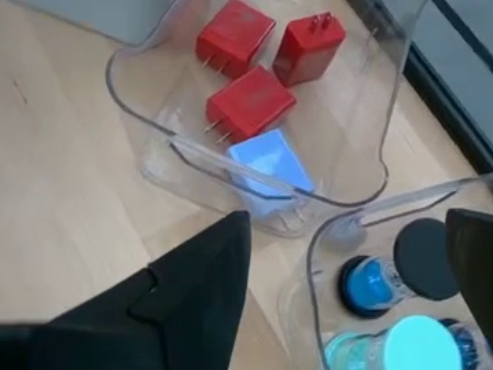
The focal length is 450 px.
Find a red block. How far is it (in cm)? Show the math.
Location: (232, 37)
Edge pixels: (214, 68), (250, 6)
Span in the image = √((250 - 214)² + (68 - 6)²) = 72 px
True span ≈ 6.3 cm
Depth = focal length · true span / span in the image = 450 · 6.3 / 72 = 39.4 cm
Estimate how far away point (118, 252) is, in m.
0.299
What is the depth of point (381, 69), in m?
0.446
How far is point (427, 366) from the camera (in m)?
0.223
